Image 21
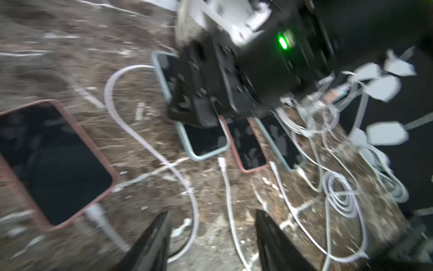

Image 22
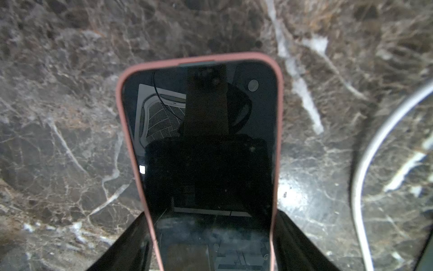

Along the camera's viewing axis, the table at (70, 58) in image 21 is 0.263 m out.
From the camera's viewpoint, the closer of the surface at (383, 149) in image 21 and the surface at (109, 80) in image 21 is the surface at (109, 80) in image 21.
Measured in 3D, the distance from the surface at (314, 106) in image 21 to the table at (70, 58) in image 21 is 0.639 m.
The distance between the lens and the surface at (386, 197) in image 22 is 0.089 m.
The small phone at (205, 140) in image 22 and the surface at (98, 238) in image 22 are 0.118 m apart.
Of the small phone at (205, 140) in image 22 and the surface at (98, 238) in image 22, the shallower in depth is the small phone at (205, 140) in image 22.
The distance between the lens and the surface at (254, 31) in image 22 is 0.072 m.
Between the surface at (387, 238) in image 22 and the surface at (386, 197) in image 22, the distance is 0.030 m.
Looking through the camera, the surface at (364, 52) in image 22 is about 0.071 m away.
